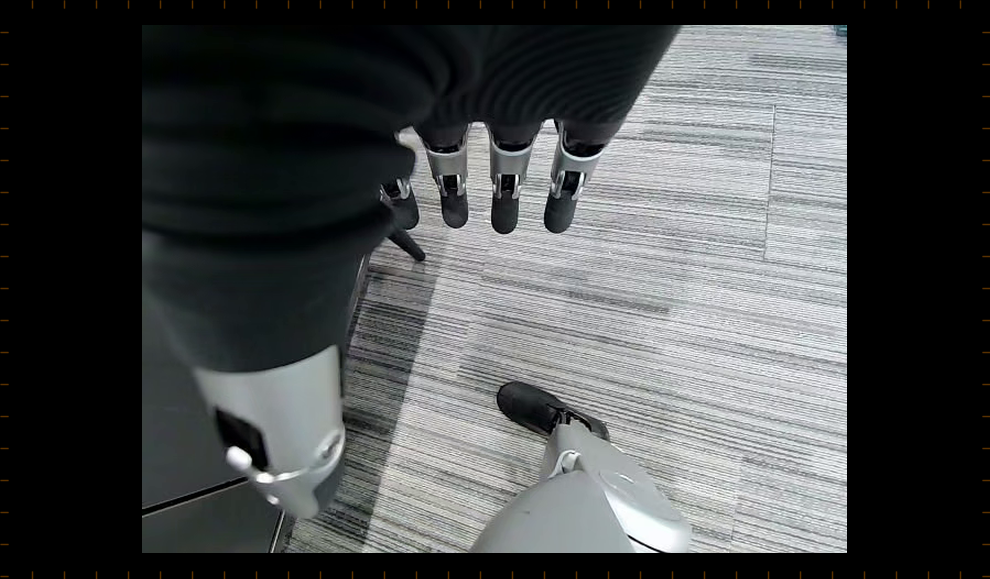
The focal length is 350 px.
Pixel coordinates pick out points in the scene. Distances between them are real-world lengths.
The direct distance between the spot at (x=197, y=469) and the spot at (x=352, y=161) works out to 13.1in.
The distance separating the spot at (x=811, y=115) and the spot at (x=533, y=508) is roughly 30.8in.
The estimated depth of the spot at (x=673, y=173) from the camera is 23.7in.
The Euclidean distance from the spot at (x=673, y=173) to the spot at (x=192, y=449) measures 28.8in.
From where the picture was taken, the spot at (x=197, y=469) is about 10.7in away.
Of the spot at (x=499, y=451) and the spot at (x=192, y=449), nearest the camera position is the spot at (x=192, y=449).
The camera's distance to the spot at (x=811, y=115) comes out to 22.5in.
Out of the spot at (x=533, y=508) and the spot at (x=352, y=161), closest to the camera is the spot at (x=352, y=161).
